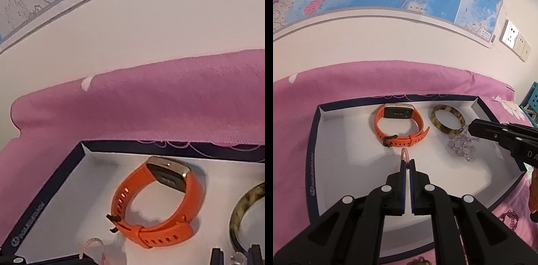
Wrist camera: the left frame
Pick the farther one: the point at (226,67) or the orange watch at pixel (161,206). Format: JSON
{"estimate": "point at (226,67)"}
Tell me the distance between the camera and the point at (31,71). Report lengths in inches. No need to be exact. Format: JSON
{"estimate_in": 20}
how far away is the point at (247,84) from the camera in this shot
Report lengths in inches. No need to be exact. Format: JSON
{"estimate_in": 10}
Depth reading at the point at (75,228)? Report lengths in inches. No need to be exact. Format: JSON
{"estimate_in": 10}
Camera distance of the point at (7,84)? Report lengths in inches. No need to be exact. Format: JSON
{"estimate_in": 24}
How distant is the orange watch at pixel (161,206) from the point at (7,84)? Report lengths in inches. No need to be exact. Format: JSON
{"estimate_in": 21}
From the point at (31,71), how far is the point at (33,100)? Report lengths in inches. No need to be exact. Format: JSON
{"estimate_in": 2}
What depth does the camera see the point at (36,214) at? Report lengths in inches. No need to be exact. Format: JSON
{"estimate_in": 10}
